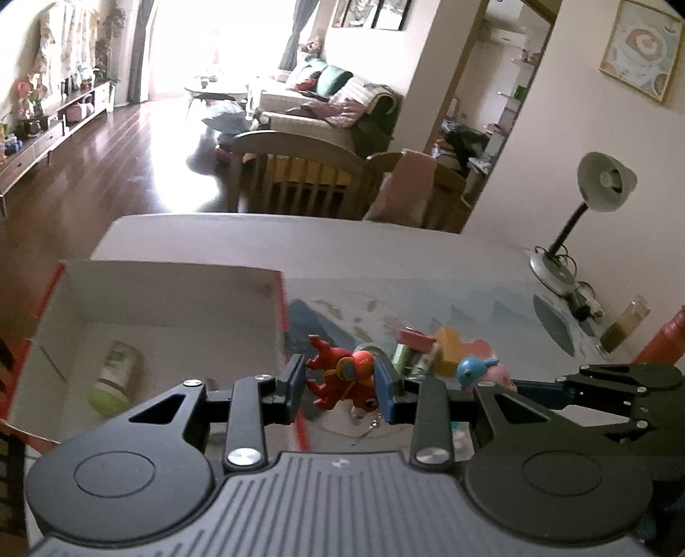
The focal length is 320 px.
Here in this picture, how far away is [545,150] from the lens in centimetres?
97.5

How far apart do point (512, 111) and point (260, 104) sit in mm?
2405

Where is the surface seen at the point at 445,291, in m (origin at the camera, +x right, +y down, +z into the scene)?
(0.206, 0.010, 0.604)

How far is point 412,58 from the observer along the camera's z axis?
1.743 meters

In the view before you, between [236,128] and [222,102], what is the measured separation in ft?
0.899

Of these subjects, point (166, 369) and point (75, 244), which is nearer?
point (166, 369)

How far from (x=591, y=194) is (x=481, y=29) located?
211.10 inches

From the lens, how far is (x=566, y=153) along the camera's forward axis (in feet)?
2.907

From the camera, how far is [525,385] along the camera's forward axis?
187 mm

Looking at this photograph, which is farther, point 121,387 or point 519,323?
point 519,323

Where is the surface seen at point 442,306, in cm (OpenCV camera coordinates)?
(18.9, 3.7, 56.6)

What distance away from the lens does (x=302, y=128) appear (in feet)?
5.729

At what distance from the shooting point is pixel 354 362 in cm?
15.6

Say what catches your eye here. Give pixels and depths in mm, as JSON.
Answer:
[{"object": "desk lamp", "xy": [600, 189], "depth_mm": 526}, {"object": "green-capped jar", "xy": [114, 377], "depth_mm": 270}, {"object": "open red box", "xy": [278, 298], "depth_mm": 340}, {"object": "doll", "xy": [475, 371], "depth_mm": 179}, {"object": "red figure keychain", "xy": [343, 379], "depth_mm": 155}]

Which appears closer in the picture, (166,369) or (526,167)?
(166,369)

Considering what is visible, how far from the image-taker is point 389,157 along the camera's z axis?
108.6cm

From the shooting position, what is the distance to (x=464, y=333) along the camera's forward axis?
20.85 inches

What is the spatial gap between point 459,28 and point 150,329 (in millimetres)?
2374
